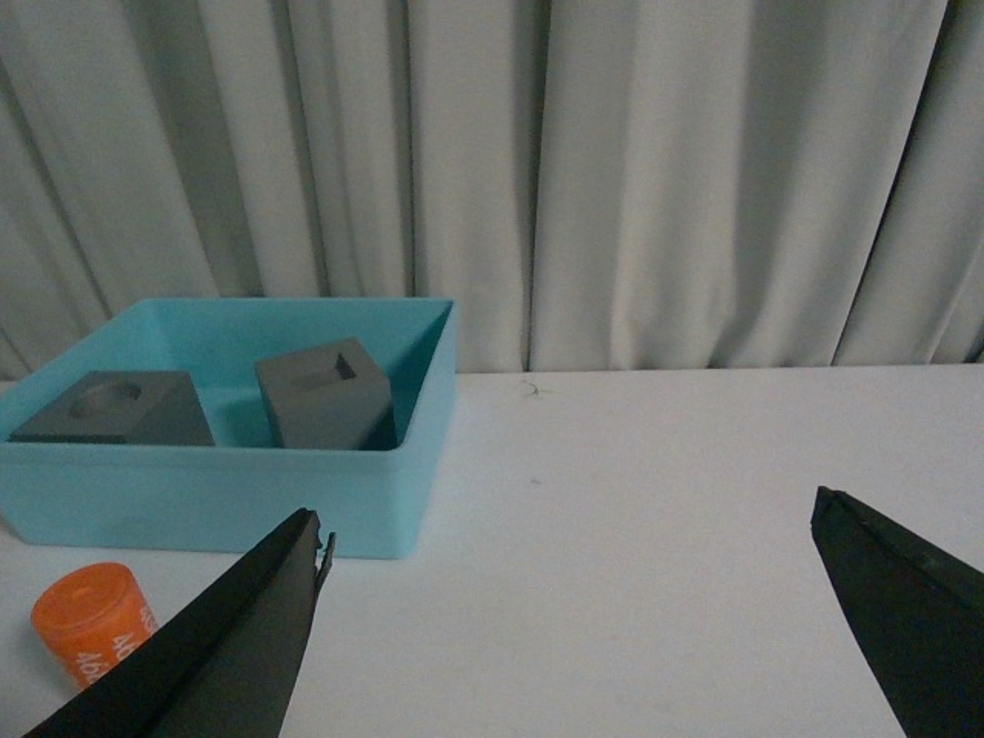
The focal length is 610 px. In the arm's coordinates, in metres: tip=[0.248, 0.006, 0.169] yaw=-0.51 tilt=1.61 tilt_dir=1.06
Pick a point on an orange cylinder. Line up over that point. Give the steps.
Orange cylinder: pixel (89, 618)
Spot straight below the gripper: below the picture
Gap right in the picture: about -0.217 m
Gap up in the picture: about 0.134 m
Picture right, in the arm's axes = (cos(yaw), sin(yaw)) = (cos(-0.51), sin(-0.51)) = (0.873, -0.488)
Picture up, in the arm's axes = (-sin(yaw), cos(yaw)) = (0.488, 0.873)
Move = gap right * picture right + gap up * picture up = -0.217 * (0.873, -0.488) + 0.134 * (0.488, 0.873) = (-0.124, 0.223) m
Goal = tip + move = (0.248, 0.006) + (-0.124, 0.223) = (0.124, 0.229) m
Length of the move = sqrt((-0.124)^2 + 0.223^2) = 0.255 m
Lined up already (within 0.02 m)? 0.255 >= 0.02, so no
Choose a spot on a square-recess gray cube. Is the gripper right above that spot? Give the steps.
Square-recess gray cube: pixel (326, 392)
Spot straight below the gripper: below the picture
Gap right in the picture: about -0.145 m
Gap up in the picture: about 0.338 m
Picture right, in the arm's axes = (cos(yaw), sin(yaw)) = (cos(-0.51), sin(-0.51)) = (0.873, -0.488)
Picture up, in the arm's axes = (-sin(yaw), cos(yaw)) = (0.488, 0.873)
Move = gap right * picture right + gap up * picture up = -0.145 * (0.873, -0.488) + 0.338 * (0.488, 0.873) = (0.038, 0.366) m
Goal = tip + move = (0.248, 0.006) + (0.038, 0.366) = (0.286, 0.372) m
Length of the move = sqrt(0.038^2 + 0.366^2) = 0.368 m
Lined up (within 0.02 m)? 0.368 >= 0.02, so no
